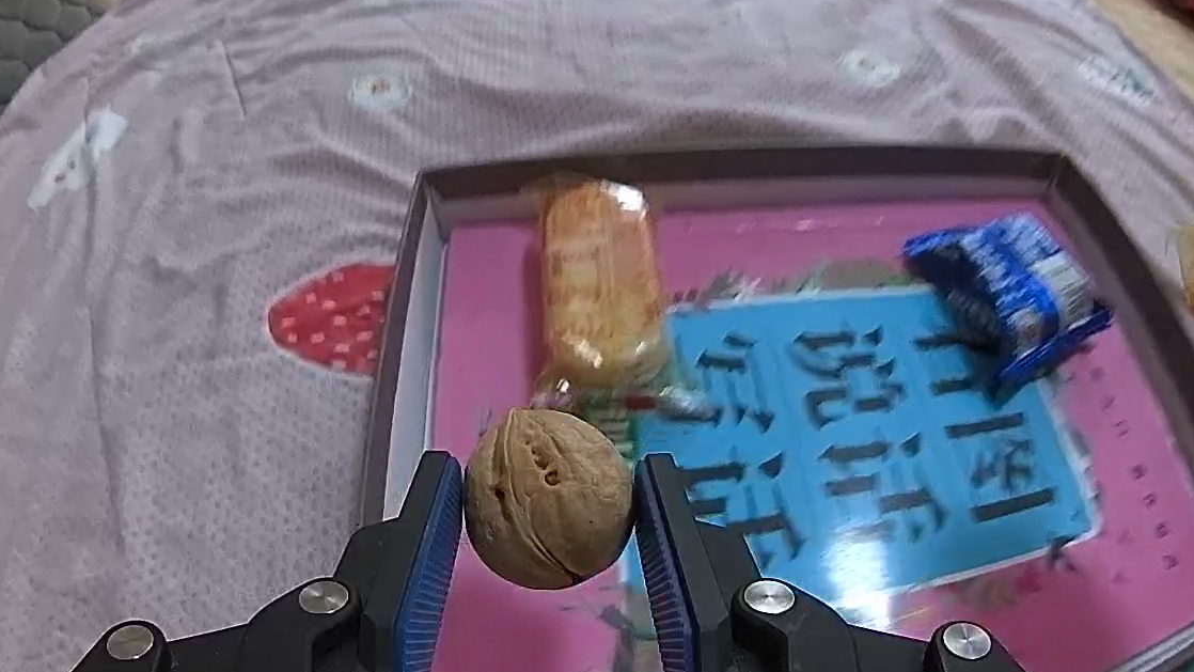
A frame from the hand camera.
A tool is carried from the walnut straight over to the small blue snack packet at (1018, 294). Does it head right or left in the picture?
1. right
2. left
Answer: 1
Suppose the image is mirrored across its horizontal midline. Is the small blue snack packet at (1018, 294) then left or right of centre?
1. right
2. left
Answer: 1
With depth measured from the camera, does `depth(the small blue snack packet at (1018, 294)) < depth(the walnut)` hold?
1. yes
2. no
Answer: 2
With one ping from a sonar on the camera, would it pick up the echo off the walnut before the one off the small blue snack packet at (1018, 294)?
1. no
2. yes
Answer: 2
